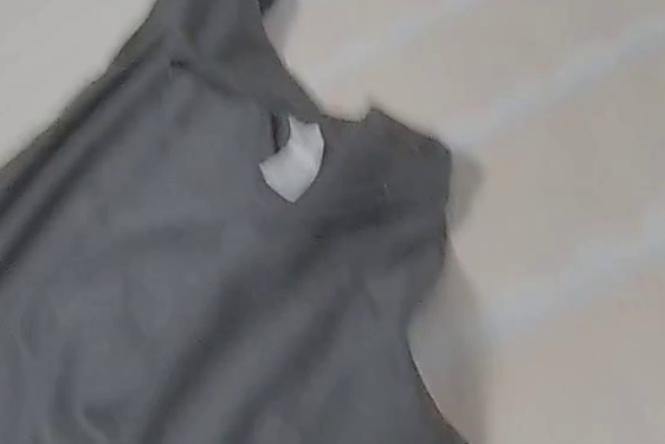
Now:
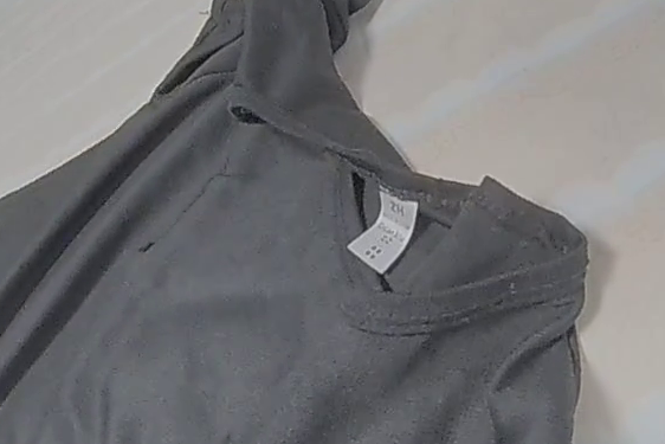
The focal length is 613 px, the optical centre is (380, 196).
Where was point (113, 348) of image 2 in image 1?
[59, 278]
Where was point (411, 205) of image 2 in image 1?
[314, 132]
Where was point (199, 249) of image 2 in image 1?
[138, 187]
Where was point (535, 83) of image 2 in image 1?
[432, 34]
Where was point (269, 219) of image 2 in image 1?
[199, 158]
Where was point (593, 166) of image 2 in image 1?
[473, 100]
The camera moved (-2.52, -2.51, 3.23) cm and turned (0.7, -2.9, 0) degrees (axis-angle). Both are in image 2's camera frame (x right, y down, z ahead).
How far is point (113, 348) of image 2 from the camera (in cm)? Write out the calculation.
Same point in image 1: (59, 278)
Lens distortion: too large to triangulate
Depth by eye ≈ 27.0 cm
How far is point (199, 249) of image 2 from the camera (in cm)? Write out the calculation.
Same point in image 1: (138, 187)
Lens distortion: too large to triangulate
Depth by eye ≈ 27.7 cm
